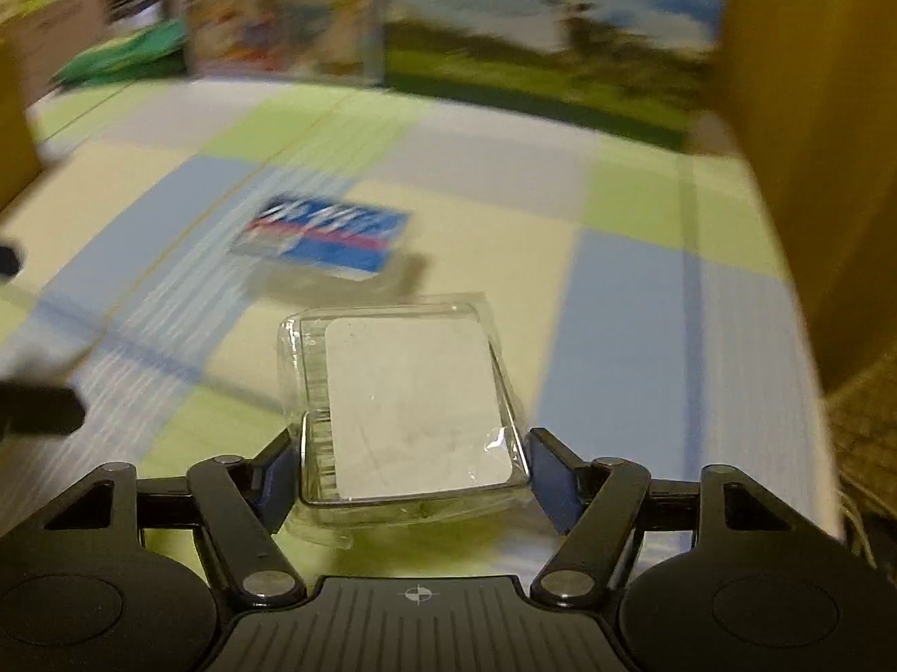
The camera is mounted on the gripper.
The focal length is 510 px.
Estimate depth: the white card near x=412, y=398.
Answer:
approx. 13.1cm
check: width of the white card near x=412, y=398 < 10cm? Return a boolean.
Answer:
true
